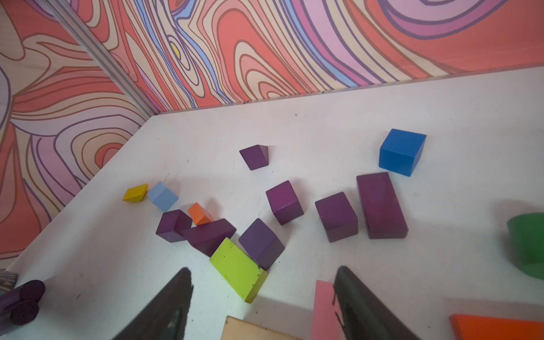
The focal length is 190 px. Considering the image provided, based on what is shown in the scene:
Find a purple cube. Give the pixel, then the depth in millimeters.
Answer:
(261,241), 187 millimeters

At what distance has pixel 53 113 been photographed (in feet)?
1.615

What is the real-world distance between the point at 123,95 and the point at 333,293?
76.4 cm

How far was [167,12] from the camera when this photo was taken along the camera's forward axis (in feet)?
1.306

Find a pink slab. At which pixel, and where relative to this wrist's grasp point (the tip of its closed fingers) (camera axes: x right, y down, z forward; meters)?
(322,309), offset (0.043, 0.044, 0.043)

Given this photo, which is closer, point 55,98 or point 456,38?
point 456,38

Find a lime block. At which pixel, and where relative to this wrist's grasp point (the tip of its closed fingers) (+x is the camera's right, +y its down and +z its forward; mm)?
(237,269), offset (-27, 45, 100)

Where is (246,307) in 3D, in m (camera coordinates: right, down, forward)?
(-0.015, 0.125, 0.185)

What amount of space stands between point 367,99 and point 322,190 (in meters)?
0.167

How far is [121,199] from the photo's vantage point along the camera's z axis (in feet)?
1.204

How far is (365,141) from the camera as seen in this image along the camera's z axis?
248 millimetres

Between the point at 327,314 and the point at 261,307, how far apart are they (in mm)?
70

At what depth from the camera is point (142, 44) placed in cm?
48.8

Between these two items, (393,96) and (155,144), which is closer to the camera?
(393,96)

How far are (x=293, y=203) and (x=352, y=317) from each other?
121 millimetres

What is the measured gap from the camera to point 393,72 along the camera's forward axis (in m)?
0.311

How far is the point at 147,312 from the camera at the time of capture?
67mm

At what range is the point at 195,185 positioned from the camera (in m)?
0.329

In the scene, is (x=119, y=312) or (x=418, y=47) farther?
(x=418, y=47)

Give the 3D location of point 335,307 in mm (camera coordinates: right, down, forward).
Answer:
(53, 92, 137)
